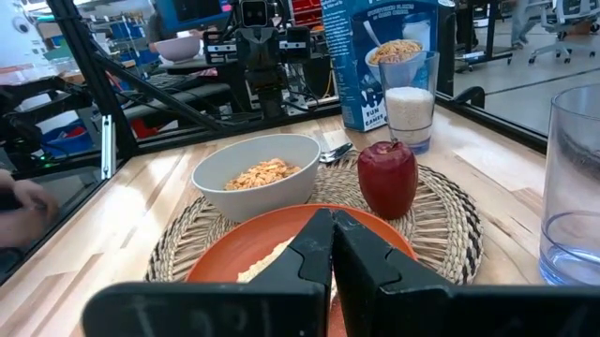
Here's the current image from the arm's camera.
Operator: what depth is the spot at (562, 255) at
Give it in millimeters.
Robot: 235 mm
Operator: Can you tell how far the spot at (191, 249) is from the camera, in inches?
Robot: 14.4 in
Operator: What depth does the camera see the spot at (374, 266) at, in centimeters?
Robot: 6.6 cm
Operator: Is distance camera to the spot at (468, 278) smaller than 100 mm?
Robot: no
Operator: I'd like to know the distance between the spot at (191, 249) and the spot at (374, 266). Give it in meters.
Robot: 0.344 m
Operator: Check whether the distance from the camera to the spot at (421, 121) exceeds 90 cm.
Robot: no
